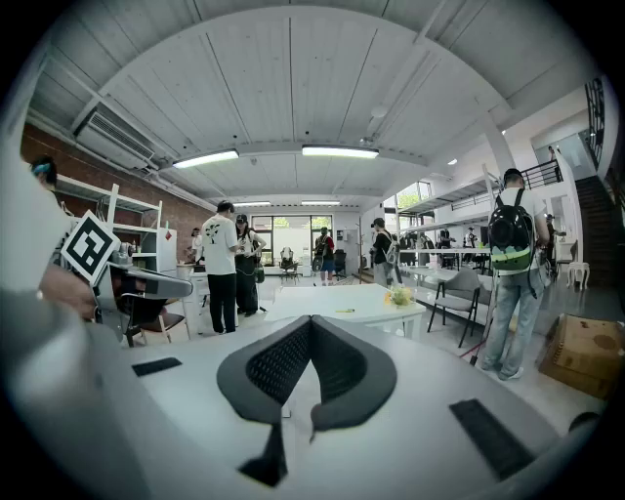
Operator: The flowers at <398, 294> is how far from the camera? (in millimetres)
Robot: roughly 699 mm
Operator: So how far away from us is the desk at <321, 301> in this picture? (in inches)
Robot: roughly 34.3 in
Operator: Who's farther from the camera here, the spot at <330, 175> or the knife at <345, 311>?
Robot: the spot at <330, 175>
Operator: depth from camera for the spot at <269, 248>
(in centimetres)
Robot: roughly 519.6 cm
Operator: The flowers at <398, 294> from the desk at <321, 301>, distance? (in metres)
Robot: roughly 0.443 m
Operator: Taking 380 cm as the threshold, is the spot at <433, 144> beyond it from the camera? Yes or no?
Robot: no
